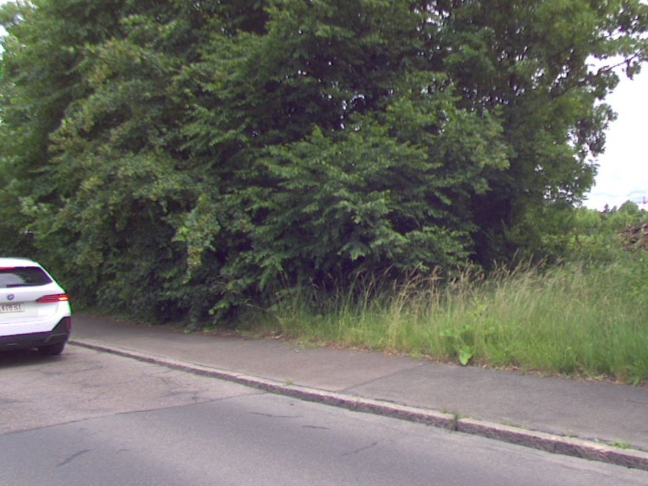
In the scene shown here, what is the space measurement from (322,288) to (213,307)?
2031mm

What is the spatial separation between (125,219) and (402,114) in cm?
595

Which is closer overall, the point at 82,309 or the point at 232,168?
the point at 82,309

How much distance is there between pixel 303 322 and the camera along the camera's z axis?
1077 centimetres

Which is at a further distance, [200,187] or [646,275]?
[200,187]

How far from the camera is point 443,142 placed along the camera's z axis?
11963mm

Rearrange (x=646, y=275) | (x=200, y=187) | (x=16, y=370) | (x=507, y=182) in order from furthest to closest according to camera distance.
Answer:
(x=507, y=182) > (x=200, y=187) > (x=646, y=275) > (x=16, y=370)

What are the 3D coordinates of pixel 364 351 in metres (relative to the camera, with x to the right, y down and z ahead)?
(0.57, 1.45, 9.43)

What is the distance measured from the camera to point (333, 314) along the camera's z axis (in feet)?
37.8

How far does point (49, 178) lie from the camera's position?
16696mm

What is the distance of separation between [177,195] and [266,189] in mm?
1504

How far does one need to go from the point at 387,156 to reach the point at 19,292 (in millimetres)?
5363

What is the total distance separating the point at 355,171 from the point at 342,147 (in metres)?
1.30

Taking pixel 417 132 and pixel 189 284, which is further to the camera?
pixel 189 284

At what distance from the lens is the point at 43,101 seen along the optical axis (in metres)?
16.2

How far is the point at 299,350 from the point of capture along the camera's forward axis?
9.92 meters

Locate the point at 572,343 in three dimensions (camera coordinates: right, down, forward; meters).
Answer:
(2.79, 1.10, 7.37)

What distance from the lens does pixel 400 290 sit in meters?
12.0

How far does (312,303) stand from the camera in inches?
446

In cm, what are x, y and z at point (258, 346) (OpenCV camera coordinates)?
(-95, 150, 1045)

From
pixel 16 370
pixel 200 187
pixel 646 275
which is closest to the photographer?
pixel 16 370

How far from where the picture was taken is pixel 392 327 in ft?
31.3

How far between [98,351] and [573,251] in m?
9.84
